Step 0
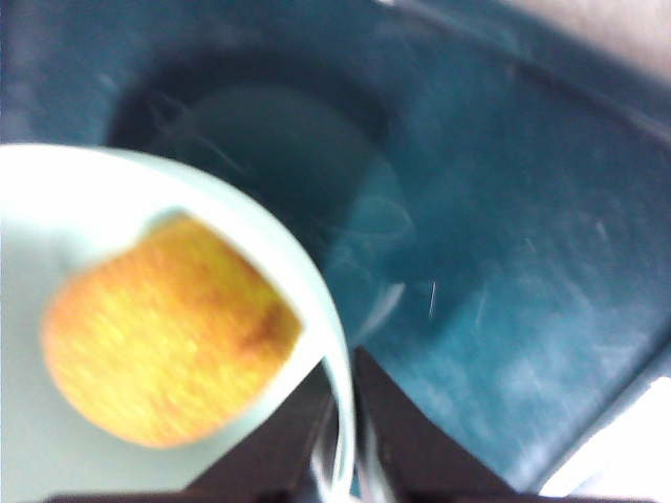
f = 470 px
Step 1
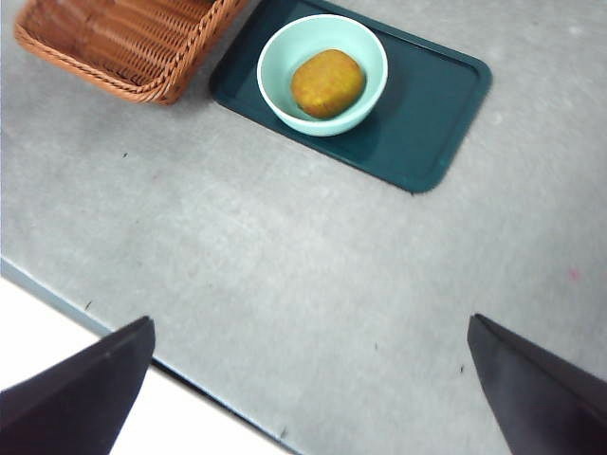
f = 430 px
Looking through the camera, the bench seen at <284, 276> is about 40.4 cm away.
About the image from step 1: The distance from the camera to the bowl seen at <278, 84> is 42.3 cm.
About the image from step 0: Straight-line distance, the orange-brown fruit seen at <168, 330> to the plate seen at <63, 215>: 5.0 cm.
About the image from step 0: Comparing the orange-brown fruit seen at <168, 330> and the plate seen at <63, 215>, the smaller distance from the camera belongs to the orange-brown fruit.
